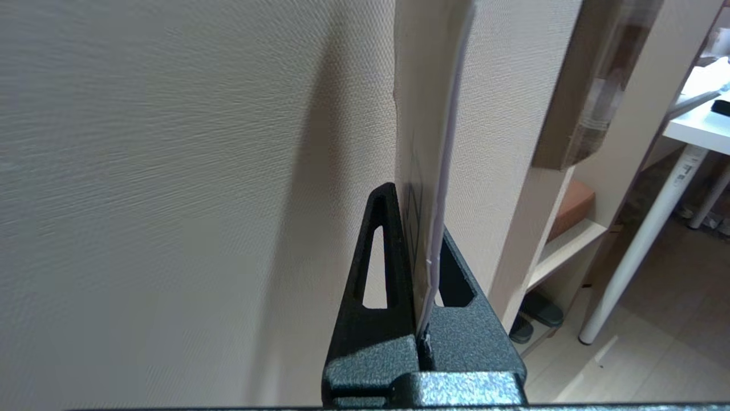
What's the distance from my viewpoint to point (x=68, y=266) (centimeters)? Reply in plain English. Along the camera's viewing axis, point (x=68, y=266) is 10.4 cm out.
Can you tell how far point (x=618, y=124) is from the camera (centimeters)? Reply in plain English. The depth of point (x=618, y=124) is 83.7 cm.
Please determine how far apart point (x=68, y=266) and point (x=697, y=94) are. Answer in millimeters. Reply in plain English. The segment joining point (x=68, y=266) and point (x=697, y=94) has a length of 1165 mm.
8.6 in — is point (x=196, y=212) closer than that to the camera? Yes.
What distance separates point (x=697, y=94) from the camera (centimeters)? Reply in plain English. The depth of point (x=697, y=94) is 85.0 cm.
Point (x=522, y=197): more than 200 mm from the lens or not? Yes.
